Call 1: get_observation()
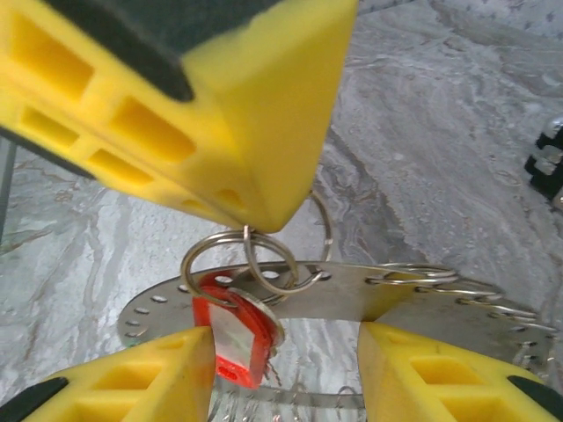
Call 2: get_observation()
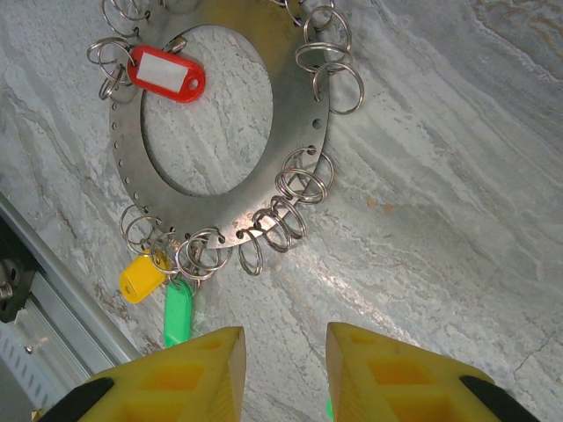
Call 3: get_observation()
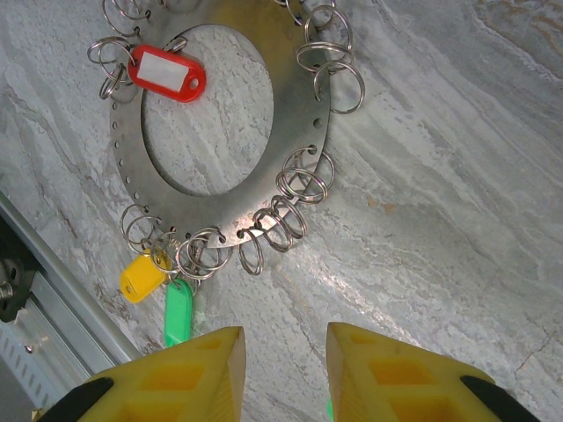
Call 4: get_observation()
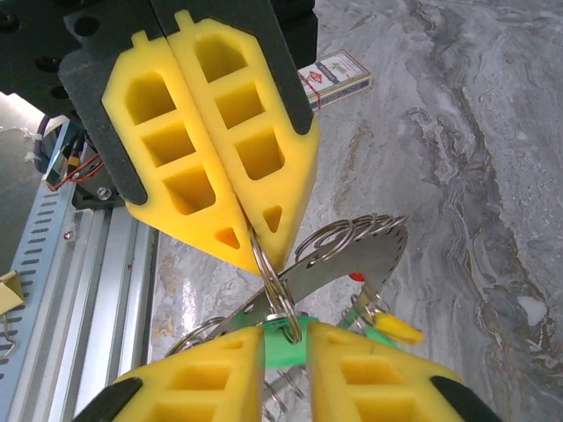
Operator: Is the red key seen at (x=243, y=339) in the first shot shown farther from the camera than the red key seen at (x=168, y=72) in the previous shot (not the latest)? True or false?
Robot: False.
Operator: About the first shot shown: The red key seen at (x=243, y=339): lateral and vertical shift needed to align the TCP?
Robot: 11 mm to the left, 3 mm up.
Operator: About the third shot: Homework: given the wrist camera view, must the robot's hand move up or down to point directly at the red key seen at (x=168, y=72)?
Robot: Up.
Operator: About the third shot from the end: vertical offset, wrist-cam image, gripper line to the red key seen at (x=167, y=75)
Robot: 60 mm up.
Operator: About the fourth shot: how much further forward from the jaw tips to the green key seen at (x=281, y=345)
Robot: 12 mm.
